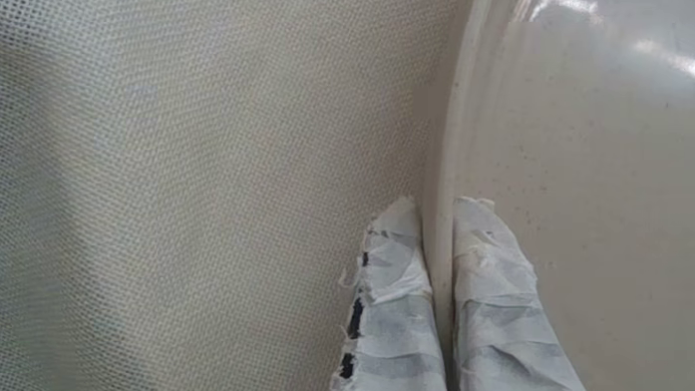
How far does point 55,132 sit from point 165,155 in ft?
0.05

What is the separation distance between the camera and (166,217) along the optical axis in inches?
4.18

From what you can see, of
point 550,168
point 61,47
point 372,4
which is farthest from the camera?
point 550,168

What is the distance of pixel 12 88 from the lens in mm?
99

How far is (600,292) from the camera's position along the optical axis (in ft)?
0.57

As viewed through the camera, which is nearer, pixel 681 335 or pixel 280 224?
pixel 280 224

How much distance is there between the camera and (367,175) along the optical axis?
0.13 metres

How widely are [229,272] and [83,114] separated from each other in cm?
3.4

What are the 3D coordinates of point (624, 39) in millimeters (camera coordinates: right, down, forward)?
(71, -40, 166)

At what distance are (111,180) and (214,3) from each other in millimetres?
33

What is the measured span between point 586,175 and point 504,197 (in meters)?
0.03

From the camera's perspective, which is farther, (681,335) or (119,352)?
(681,335)

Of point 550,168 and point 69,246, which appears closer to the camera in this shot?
point 69,246

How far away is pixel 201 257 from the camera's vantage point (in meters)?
0.11

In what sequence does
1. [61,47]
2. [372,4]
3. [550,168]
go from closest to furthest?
[61,47] < [372,4] < [550,168]

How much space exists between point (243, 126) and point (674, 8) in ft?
0.41

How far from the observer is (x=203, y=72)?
108 millimetres

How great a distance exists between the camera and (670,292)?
0.593 ft

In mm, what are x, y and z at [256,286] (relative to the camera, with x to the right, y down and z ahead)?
(-16, 16, 113)

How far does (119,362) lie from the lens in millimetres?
110

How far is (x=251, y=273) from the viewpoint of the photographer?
0.11 meters

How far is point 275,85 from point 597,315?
0.12 m

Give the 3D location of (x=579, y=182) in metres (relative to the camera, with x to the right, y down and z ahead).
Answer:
(0.061, -0.003, 0.167)
